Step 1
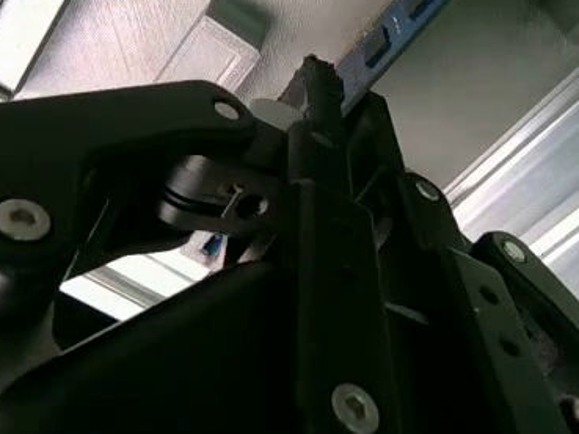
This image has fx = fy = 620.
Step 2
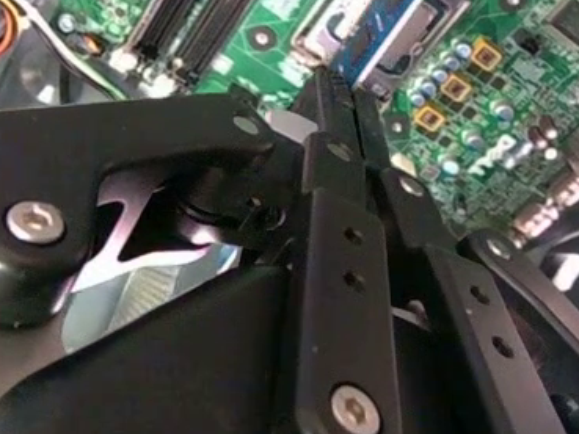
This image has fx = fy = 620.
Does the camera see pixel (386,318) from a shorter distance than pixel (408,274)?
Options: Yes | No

Yes

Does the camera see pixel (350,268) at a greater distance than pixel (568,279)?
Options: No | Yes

No

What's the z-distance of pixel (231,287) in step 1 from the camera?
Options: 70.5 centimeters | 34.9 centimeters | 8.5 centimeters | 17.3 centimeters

8.5 centimeters

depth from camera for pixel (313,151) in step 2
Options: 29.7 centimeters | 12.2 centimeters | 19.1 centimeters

12.2 centimeters

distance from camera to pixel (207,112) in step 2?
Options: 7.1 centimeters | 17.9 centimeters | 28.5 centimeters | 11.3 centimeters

11.3 centimeters

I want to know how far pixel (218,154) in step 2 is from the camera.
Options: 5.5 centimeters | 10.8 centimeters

10.8 centimeters

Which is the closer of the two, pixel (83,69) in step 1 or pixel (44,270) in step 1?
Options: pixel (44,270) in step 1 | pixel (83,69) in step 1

pixel (44,270) in step 1

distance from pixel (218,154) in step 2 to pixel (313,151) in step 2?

2.3 centimeters

